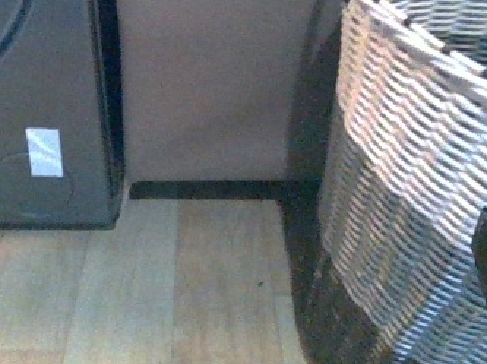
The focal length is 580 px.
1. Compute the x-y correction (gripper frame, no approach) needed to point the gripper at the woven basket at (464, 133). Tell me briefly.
Go 172 millimeters right and 129 millimeters down.
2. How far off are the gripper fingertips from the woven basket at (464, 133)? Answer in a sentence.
The woven basket at (464, 133) is located 310 millimeters from the end effector's fingertips.
